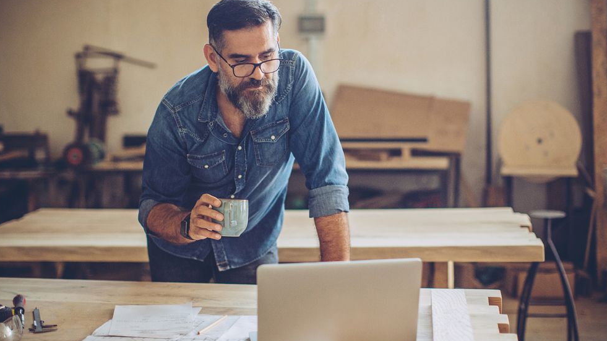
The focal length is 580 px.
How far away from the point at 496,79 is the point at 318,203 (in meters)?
3.52

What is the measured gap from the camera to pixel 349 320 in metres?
1.18

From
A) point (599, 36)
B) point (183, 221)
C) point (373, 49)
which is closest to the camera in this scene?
point (183, 221)

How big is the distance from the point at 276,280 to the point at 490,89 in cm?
408

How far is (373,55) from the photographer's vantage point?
196 inches

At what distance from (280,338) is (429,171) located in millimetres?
3526

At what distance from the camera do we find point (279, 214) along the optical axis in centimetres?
209

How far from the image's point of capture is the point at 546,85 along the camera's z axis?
186 inches

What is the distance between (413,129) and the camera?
15.1 ft

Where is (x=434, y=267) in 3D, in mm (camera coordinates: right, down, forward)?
(535, 397, 2380)

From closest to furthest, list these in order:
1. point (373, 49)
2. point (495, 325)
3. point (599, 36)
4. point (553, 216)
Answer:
point (495, 325) → point (553, 216) → point (599, 36) → point (373, 49)

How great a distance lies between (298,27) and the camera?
16.5ft

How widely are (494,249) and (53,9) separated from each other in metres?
4.75

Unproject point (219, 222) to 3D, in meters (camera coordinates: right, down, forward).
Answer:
(-0.20, 0.13, 1.43)

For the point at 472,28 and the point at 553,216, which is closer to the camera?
the point at 553,216

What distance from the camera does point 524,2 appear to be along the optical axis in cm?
470

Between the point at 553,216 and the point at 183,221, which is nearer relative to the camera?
the point at 183,221

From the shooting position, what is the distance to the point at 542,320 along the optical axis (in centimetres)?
361

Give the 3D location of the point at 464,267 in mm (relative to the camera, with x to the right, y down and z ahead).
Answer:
(941, 565, 3411)

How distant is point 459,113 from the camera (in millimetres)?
4692

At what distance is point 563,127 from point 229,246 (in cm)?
309

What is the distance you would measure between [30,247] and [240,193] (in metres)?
1.09
